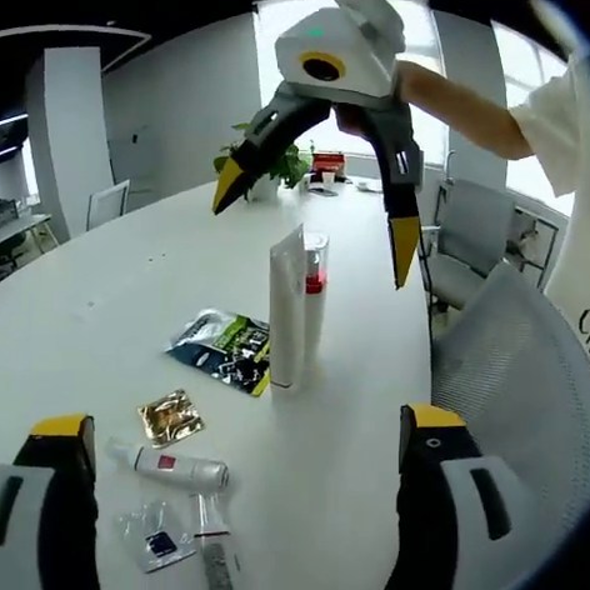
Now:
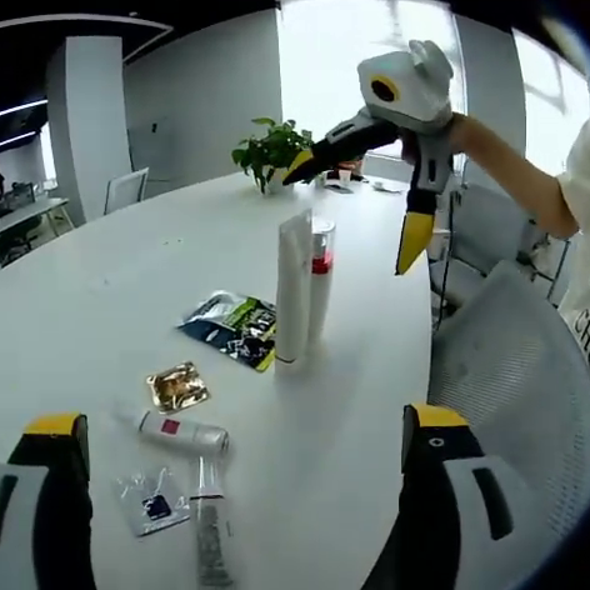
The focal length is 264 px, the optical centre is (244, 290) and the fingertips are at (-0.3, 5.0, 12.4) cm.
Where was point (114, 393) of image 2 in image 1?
[106, 427]
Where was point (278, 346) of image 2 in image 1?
[273, 370]
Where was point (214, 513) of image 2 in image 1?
[220, 550]
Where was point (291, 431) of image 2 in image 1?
[292, 459]
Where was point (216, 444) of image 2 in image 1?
[216, 478]
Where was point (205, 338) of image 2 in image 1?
[195, 362]
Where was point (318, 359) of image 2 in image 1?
[314, 382]
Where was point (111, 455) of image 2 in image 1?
[110, 492]
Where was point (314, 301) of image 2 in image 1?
[308, 323]
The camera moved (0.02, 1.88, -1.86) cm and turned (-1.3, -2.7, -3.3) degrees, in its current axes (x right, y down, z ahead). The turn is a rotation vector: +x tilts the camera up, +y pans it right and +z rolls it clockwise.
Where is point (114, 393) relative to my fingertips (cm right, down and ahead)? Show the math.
Same point in image 1: (106, 427)
Lens distortion: too large to triangulate
Estimated depth: about 27.9 cm
Right of the camera: about -16.0 cm
Down from the camera: about 12.7 cm
Offset = (right, down, depth) - fingertips = (-16.0, 12.7, 27.9) - (-0.3, 5.0, 12.4) = (-15.7, 7.7, 15.5) cm
Between the fingers? no
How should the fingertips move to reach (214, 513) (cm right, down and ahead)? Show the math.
Same point in image 1: (220, 550)
Lens distortion: too large to triangulate
Estimated depth: about 14.7 cm
Right of the camera: about -2.3 cm
Down from the camera: about 17.1 cm
Offset = (right, down, depth) - fingertips = (-2.3, 17.1, 14.7) - (-0.3, 5.0, 12.4) = (-2.0, 12.1, 2.3) cm
Between the fingers? no
